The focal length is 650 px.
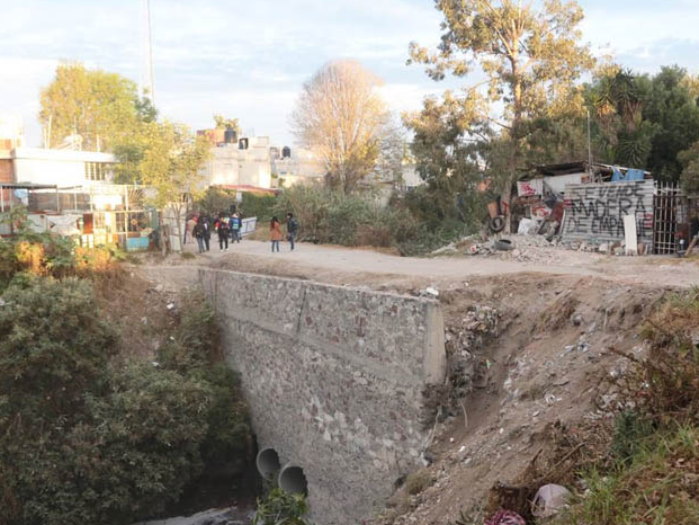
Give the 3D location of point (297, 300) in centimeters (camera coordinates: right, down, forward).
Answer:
(-89, 65, 1126)

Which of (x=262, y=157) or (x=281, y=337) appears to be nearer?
(x=281, y=337)

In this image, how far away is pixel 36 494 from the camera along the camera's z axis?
11.0 metres

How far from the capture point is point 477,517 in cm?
485

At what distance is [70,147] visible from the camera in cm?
3337

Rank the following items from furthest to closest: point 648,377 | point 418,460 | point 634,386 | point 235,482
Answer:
point 235,482 > point 418,460 > point 634,386 > point 648,377

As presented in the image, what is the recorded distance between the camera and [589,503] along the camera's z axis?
3436mm

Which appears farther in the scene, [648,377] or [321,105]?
[321,105]

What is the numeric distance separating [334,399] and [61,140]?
33.1 metres

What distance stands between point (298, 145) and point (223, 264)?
17955mm

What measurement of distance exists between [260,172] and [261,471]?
1349 inches

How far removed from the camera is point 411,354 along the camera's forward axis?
27.7ft

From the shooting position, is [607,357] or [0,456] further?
[0,456]

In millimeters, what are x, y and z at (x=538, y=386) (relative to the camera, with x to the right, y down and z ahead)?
(2102, 1382, 7136)

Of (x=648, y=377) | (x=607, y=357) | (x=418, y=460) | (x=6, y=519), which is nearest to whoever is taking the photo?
(x=648, y=377)

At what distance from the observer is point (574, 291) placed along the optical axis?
8.65m

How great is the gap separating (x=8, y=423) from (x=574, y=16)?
688 inches

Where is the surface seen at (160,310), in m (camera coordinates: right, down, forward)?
(-4.58, 1.16, 15.84)

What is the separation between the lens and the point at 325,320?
10.3m

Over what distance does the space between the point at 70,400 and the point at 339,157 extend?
869 inches

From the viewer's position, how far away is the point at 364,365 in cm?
934

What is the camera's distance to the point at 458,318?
9541 millimetres

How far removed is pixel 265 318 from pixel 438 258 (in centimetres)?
613
